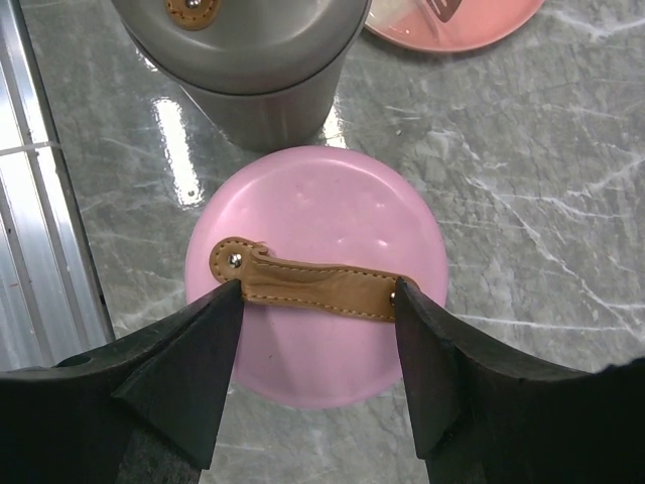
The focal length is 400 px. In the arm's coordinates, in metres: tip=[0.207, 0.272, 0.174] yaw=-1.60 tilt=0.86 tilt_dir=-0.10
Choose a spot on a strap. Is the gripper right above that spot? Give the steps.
Strap: pixel (339, 289)
Going straight down, the gripper lands at: (315, 289)
Gap right in the picture ≈ 0.008 m
Gap up in the picture ≈ 0.000 m
Picture right, in the arm's axes = (cos(yaw), sin(yaw)) = (cos(-1.60), sin(-1.60)) = (-0.029, -1.000)
Picture up, in the arm's axes = (-sin(yaw), cos(yaw)) = (1.000, -0.029)
Move = gap right × picture right + gap up × picture up = 0.008 × (-0.029, -1.000) + 0.000 × (1.000, -0.029) = (0.000, -0.008) m
New position = tip + move = (0.207, 0.272) + (0.000, -0.008) = (0.207, 0.264) m
Length of the move = √(0.000² + (-0.008)²) = 0.008 m
Lined up (within 0.02 m)? 0.008 < 0.02, so yes
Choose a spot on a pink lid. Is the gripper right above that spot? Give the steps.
Pink lid: pixel (324, 206)
Going straight down, the gripper lands at: (315, 289)
Gap right in the picture ≈ 0.003 m
Gap up in the picture ≈ 0.031 m
Picture right, in the arm's axes = (cos(yaw), sin(yaw)) = (cos(-1.60), sin(-1.60)) = (-0.029, -1.000)
Picture up, in the arm's axes = (-sin(yaw), cos(yaw)) = (1.000, -0.029)
Move = gap right × picture right + gap up × picture up = 0.003 × (-0.029, -1.000) + 0.031 × (1.000, -0.029) = (0.031, -0.004) m
New position = tip + move = (0.207, 0.272) + (0.031, -0.004) = (0.238, 0.268) m
Length of the move = √(0.031² + (-0.004)²) = 0.031 m
Lined up (within 0.02 m)? 0.031 ≥ 0.02, so no
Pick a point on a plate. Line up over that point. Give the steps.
Plate: pixel (406, 22)
Going straight down, the gripper lands at: (315, 289)
Gap right in the picture ≈ 0.076 m
Gap up in the picture ≈ 0.183 m
Picture right, in the arm's axes = (cos(yaw), sin(yaw)) = (cos(-1.60), sin(-1.60)) = (-0.029, -1.000)
Picture up, in the arm's axes = (-sin(yaw), cos(yaw)) = (1.000, -0.029)
Move = gap right × picture right + gap up × picture up = 0.076 × (-0.029, -1.000) + 0.183 × (1.000, -0.029) = (0.181, -0.081) m
New position = tip + move = (0.207, 0.272) + (0.181, -0.081) = (0.388, 0.191) m
Length of the move = √(0.181² + (-0.081)²) = 0.198 m
Lined up already (within 0.02 m)? 0.198 ≥ 0.02, so no
